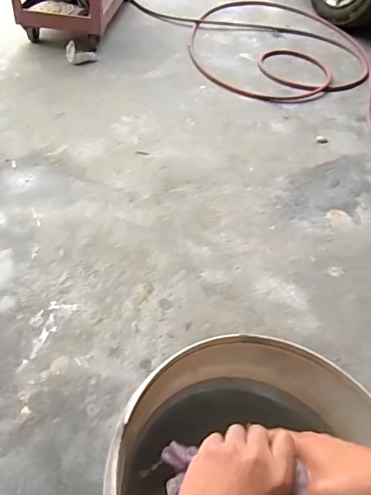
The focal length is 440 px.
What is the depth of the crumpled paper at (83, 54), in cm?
166.5
